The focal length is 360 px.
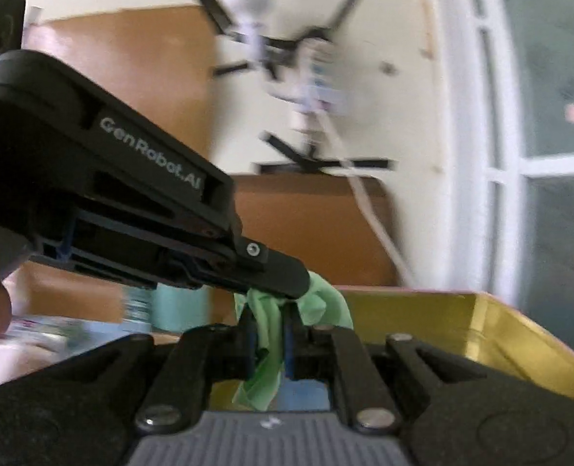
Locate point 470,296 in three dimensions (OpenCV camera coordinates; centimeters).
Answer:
(24.0, 8.3, 42.6)

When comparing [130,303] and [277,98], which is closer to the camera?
[130,303]

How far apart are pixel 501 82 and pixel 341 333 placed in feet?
1.61

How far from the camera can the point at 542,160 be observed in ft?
1.20

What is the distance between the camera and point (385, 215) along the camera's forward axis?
0.56 meters

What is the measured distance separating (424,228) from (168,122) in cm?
46.3

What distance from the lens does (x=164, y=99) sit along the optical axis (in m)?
0.52

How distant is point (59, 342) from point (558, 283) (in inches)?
23.80

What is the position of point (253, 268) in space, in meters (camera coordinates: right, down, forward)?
(-0.012, 0.013, 0.134)

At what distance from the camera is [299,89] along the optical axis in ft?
1.62

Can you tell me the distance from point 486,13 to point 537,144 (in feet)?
0.89

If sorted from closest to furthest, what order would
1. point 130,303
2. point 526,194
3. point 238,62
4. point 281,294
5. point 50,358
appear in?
1. point 281,294
2. point 50,358
3. point 526,194
4. point 130,303
5. point 238,62

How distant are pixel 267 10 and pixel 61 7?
0.42m

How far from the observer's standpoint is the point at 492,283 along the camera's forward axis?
0.51m

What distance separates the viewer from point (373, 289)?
0.45 m

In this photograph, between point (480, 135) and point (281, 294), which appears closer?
point (281, 294)

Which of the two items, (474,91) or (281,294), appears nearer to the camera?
(281,294)

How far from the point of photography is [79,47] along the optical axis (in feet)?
1.65

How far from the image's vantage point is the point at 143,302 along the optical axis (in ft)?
1.59

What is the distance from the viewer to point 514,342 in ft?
1.08

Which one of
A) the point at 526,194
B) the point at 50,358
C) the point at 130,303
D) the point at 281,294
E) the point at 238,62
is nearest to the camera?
the point at 281,294

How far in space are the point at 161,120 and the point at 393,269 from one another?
0.44 metres

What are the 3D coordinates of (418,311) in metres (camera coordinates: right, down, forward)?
(0.171, 0.102, 0.442)
